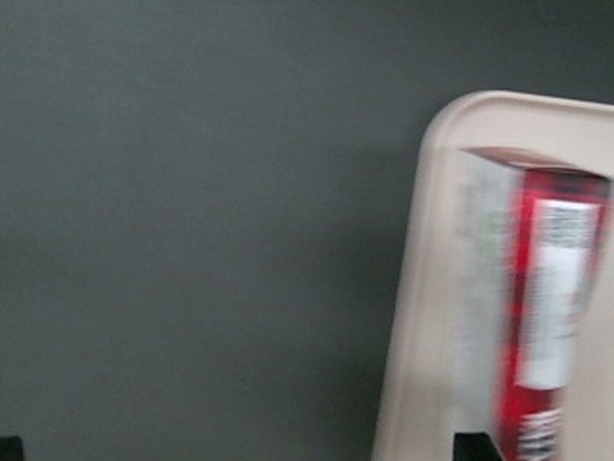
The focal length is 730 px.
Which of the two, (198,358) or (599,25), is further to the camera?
(198,358)

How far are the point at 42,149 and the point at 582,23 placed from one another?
289 mm

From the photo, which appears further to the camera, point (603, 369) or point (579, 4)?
point (603, 369)

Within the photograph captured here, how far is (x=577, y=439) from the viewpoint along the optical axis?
1.336 ft

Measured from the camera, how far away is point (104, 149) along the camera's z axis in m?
0.39

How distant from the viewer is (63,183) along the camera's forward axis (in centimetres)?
38.9

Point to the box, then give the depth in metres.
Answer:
(547, 307), 0.294 metres

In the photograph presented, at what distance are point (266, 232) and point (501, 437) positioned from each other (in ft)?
0.51

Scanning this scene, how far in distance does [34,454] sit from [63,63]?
22.1cm

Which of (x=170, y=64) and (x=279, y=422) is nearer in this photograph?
(x=170, y=64)

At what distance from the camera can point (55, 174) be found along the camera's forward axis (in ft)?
1.27

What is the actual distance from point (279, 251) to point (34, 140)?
0.472 feet

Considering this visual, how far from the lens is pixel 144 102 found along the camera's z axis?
38.0 centimetres

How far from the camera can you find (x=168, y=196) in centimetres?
38.9

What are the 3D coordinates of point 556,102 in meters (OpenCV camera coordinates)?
(0.127, -0.065, 0.372)

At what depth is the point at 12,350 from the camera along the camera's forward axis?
406mm

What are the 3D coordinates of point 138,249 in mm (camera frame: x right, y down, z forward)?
(-92, 10, 395)

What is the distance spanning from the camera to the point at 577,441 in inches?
16.04
